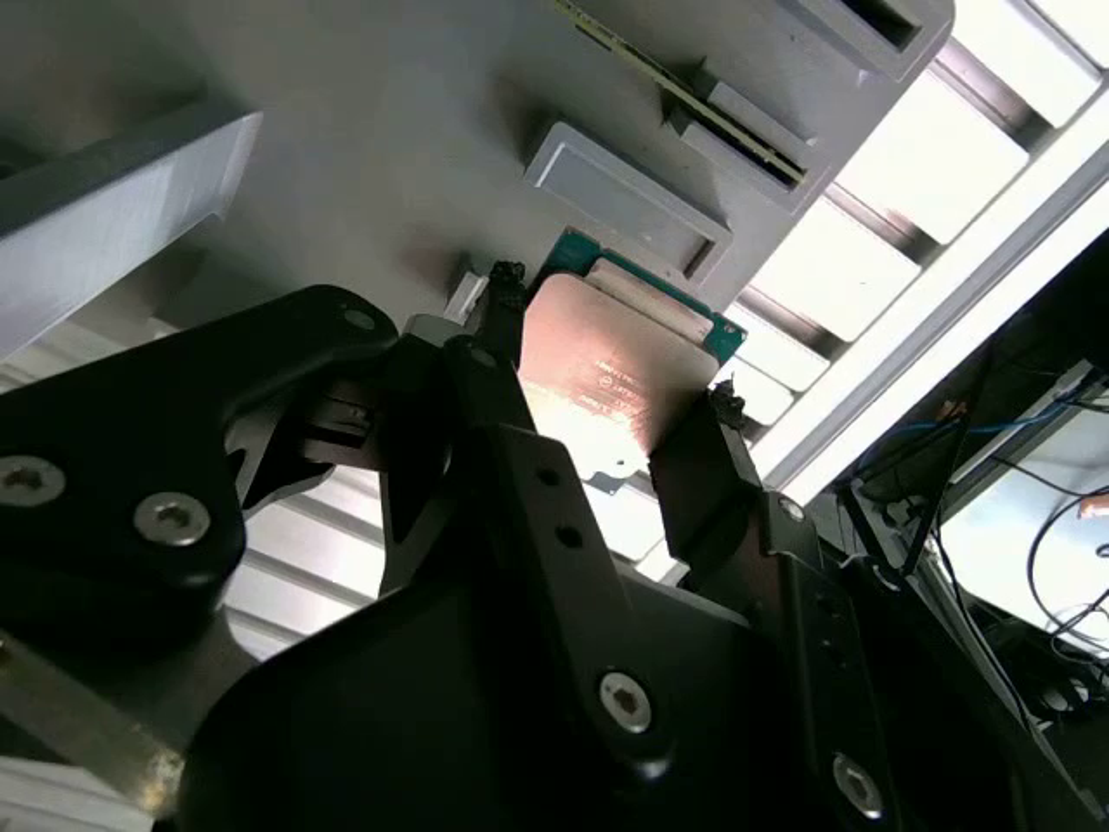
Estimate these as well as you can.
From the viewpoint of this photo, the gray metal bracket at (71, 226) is 0.121 m away.
